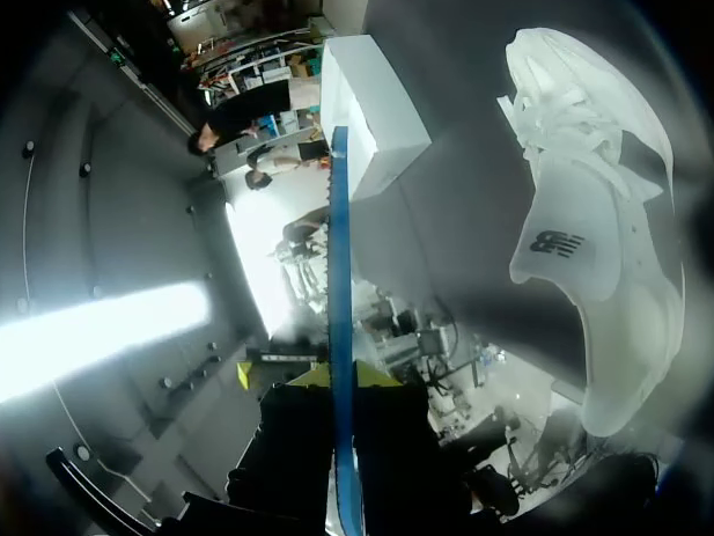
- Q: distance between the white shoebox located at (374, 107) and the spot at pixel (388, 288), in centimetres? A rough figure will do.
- ~87cm
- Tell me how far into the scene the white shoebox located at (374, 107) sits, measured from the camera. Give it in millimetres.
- ~339mm
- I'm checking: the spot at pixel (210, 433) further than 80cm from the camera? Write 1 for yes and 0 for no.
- 1
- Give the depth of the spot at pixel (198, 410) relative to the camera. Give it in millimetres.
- ~1925mm
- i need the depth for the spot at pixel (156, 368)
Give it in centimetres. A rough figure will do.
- ~172cm
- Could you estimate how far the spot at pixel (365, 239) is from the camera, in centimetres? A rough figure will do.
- ~123cm
